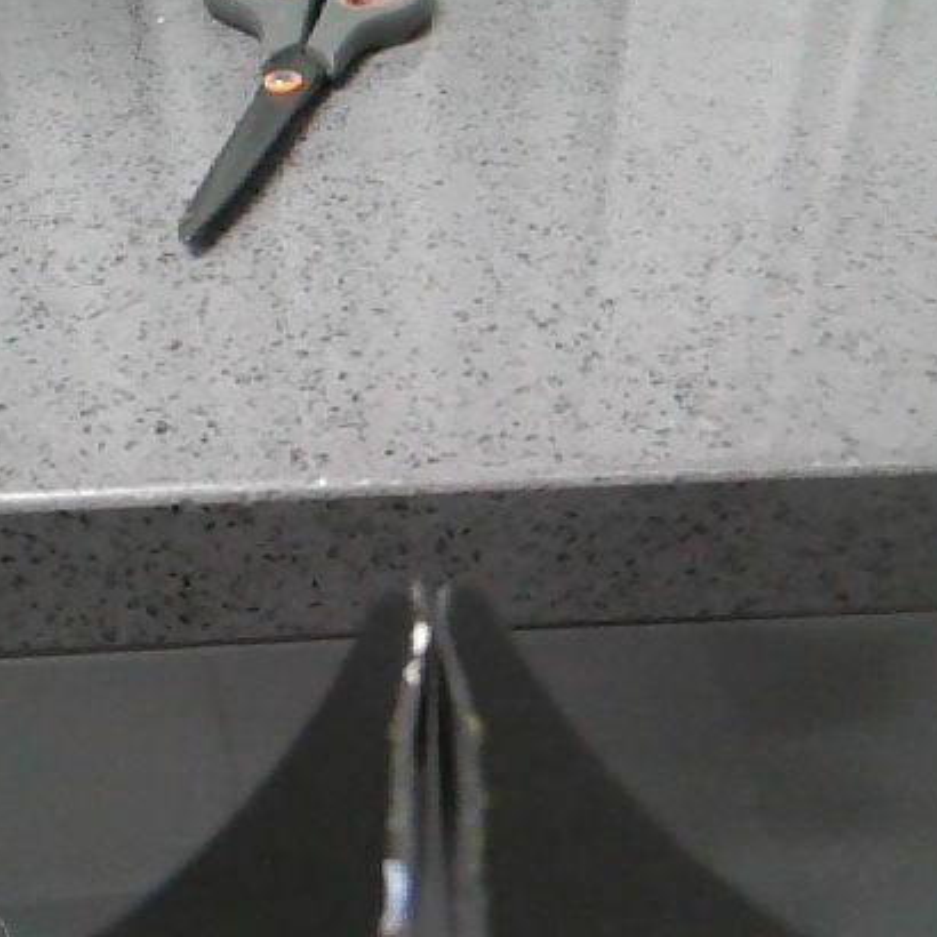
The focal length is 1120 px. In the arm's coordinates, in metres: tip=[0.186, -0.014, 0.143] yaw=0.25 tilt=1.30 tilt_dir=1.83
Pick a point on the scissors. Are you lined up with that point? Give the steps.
Scissors: pixel (311, 23)
Where the gripper would land if it went straight down: (448, 880)
Gap right in the image ≈ -0.034 m
Gap up in the image ≈ 0.276 m
Image right, in the arm's axes = (cos(yaw), sin(yaw)) = (cos(0.25), sin(0.25)) = (0.969, 0.247)
Image up, in the arm's axes = (-sin(yaw), cos(yaw)) = (-0.247, 0.969)
Move = gap right × image right + gap up × image up = -0.034 × (0.969, 0.247) + 0.276 × (-0.247, 0.969) = (-0.101, 0.259) m
Target = tip + move = (0.186, -0.014) + (-0.101, 0.259) = (0.085, 0.245) m
Length of the move = √((-0.101)² + 0.259²) = 0.278 m
Lined up (within 0.02 m)? 0.278 ≥ 0.02, so no
